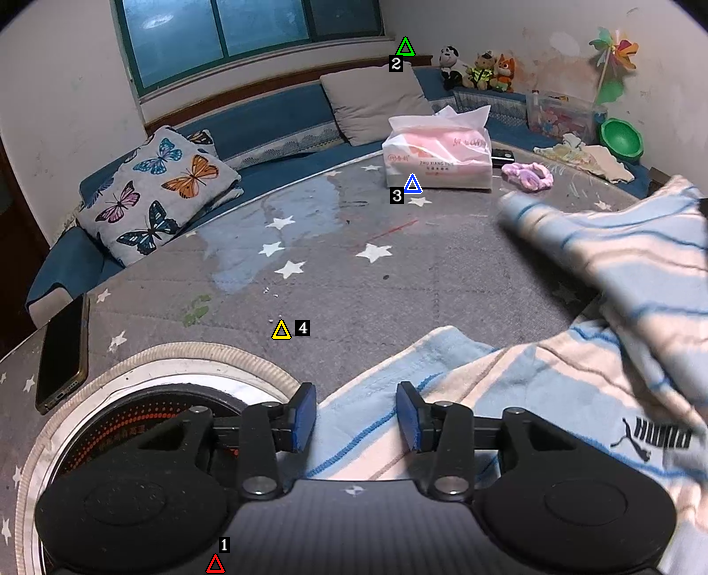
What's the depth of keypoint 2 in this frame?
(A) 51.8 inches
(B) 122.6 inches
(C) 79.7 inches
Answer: (C) 79.7 inches
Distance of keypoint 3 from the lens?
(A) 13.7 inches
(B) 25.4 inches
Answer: (A) 13.7 inches
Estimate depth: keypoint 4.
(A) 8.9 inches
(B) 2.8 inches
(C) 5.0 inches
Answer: (A) 8.9 inches
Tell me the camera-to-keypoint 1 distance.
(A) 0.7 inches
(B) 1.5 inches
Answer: (B) 1.5 inches
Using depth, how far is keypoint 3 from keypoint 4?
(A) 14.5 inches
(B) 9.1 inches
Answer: (B) 9.1 inches
